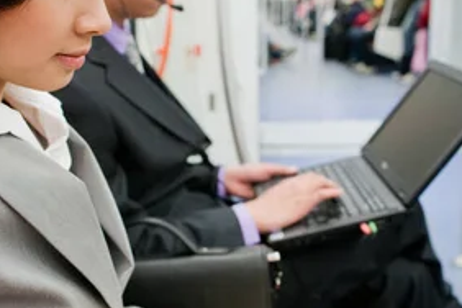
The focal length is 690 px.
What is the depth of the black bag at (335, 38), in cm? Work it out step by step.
Endpoints: (336, 15), (335, 61)
True size ~ 33.9 cm
Size in the image = sqrt((336 - 335)**2 + (61 - 15)**2) = 46 px
Distance = focal length * true size / size in the image = 690 * 33.9 / 46 = 508.5 cm
